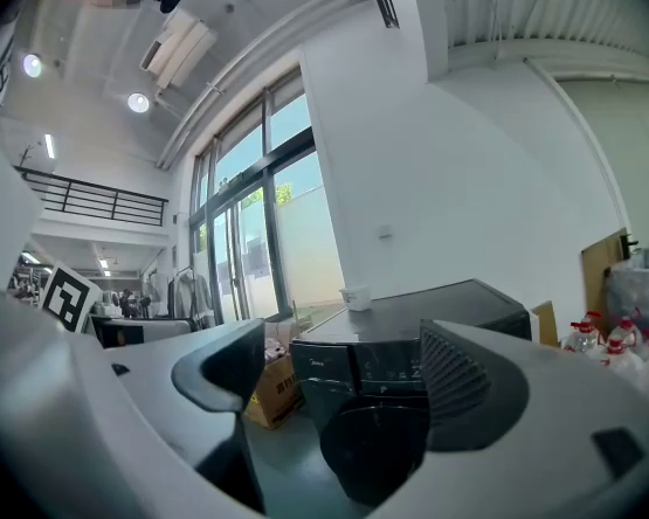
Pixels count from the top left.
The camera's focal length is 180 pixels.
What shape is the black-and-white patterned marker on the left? It is square.
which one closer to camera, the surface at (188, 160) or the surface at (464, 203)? Comparing the surface at (188, 160) with the surface at (464, 203), the nearer to the camera is the surface at (464, 203).
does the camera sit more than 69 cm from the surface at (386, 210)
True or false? true
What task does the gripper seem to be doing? The gripper seems to be open in front of a black washing machine, perhaps to use it or load it.
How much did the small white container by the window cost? The photo doesn't show its price, so I can't tell.
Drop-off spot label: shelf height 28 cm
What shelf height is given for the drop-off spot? 28 cm
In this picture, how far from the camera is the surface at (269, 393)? The camera is separated from the surface at (269, 393) by 112.6 cm.
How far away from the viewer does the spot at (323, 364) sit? The z-distance from the camera to the spot at (323, 364) is 43.7 cm.
